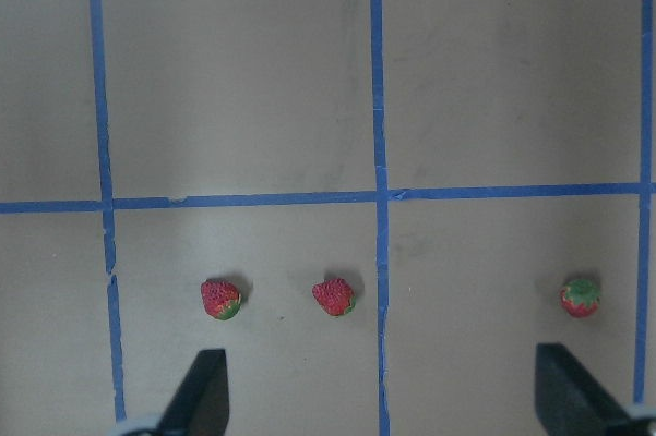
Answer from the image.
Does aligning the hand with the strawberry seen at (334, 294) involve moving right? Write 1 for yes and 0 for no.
0
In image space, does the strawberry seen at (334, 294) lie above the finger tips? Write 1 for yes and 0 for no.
1
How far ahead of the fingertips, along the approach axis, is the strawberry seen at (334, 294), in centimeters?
26.2
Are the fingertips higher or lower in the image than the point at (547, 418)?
higher
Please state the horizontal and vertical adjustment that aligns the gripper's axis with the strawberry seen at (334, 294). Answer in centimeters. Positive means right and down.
(-2.0, 7.0)
